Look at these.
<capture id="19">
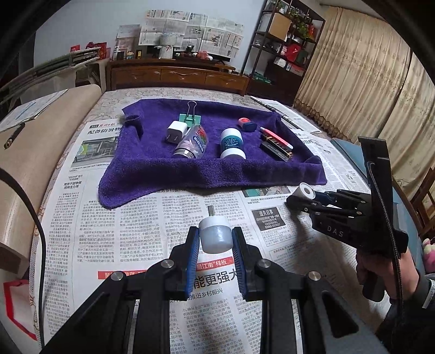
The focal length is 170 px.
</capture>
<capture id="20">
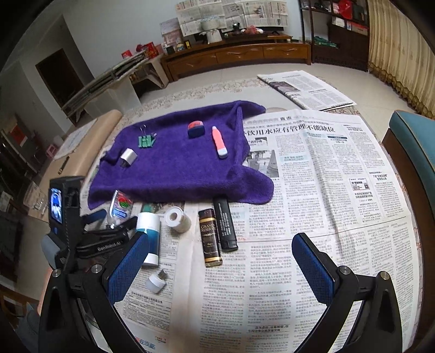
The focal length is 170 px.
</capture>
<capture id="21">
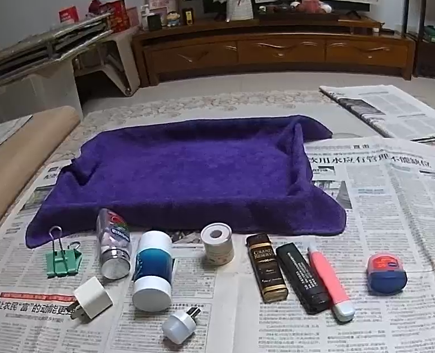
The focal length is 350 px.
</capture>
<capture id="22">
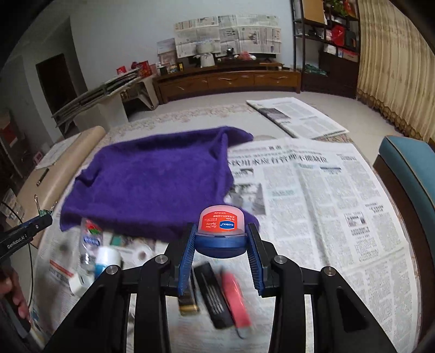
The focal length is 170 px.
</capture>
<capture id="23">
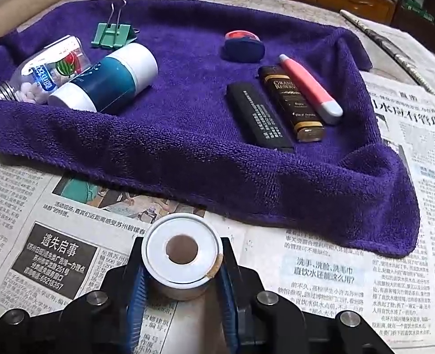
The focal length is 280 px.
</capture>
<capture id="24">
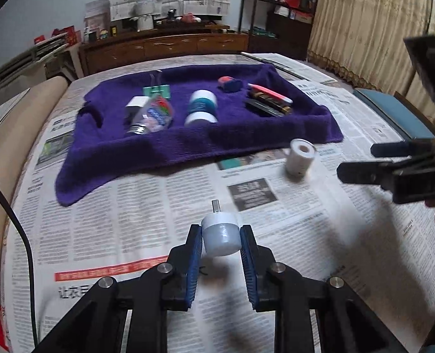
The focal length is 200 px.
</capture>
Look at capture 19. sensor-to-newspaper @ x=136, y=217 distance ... 163 millimetres
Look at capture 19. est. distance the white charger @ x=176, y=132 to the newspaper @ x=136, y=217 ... 144 millimetres
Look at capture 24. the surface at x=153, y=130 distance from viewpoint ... 199 millimetres
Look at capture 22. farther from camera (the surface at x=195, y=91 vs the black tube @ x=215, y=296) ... the surface at x=195, y=91
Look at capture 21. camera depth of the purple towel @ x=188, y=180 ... 463 millimetres
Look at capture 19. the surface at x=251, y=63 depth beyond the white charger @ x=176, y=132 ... 1755 millimetres
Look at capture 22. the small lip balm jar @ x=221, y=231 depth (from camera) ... 107 millimetres
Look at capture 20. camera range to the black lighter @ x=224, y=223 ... 215 millimetres
